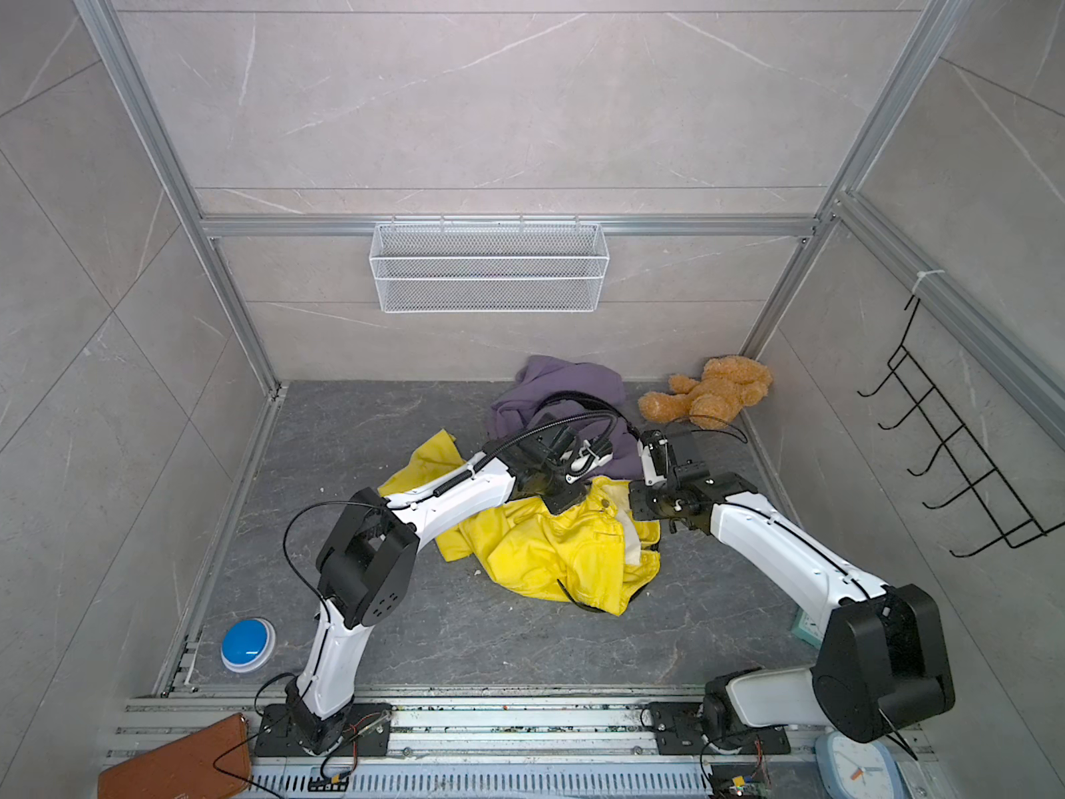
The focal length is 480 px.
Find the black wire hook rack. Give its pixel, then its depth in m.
(907, 375), 0.775 m
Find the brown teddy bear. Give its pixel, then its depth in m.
(727, 386), 1.109 m
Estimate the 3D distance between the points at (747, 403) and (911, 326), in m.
0.342
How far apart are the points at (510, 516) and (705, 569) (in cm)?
38.6
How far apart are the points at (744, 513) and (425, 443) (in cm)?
68.4
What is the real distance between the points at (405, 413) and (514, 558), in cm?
48.4
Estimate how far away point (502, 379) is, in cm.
126.1
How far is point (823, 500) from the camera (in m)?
0.971
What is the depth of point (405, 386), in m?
1.229
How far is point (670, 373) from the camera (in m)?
1.235
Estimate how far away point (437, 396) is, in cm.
120.9
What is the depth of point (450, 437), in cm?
110.1
